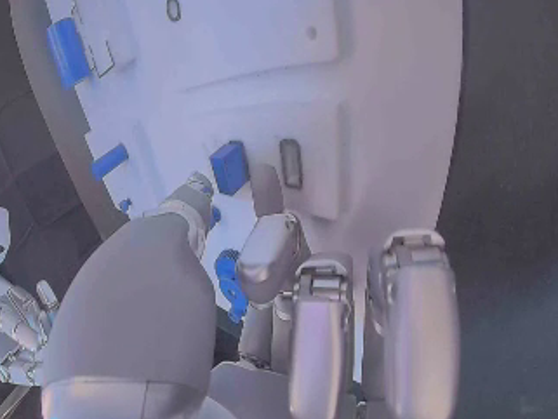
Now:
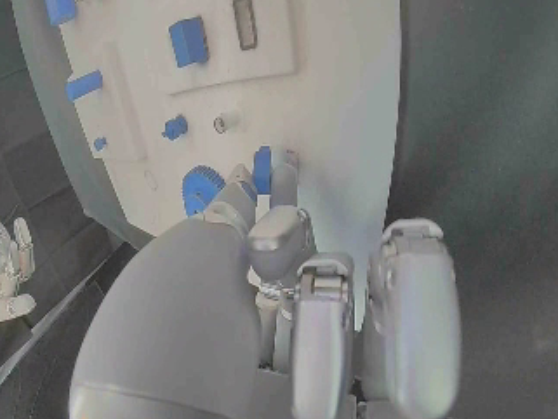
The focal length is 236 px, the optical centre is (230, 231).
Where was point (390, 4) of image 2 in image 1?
[435, 178]
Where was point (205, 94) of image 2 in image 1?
[243, 200]
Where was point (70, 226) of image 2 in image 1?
[85, 246]
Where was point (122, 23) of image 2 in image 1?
[148, 108]
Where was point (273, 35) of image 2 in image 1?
[320, 184]
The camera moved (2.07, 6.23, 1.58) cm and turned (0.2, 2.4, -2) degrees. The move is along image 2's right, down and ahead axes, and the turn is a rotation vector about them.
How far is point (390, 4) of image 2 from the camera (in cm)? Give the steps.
In image 1: (435, 178)
Lens distortion: too large to triangulate
Depth by eye ≈ 7.0 cm
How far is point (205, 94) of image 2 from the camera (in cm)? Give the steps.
In image 1: (243, 200)
Lens distortion: too large to triangulate
Depth by eye ≈ 16.1 cm
